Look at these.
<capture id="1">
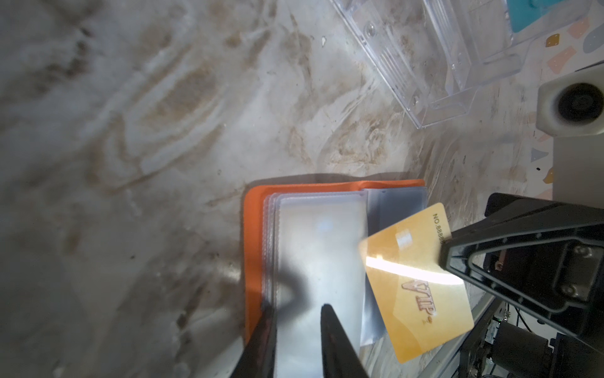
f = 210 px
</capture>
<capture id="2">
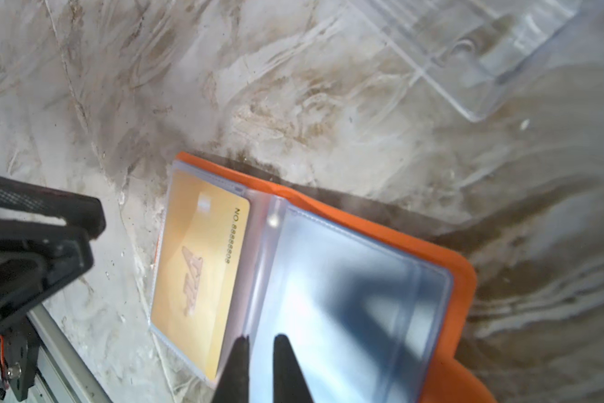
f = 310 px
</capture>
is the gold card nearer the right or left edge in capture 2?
left
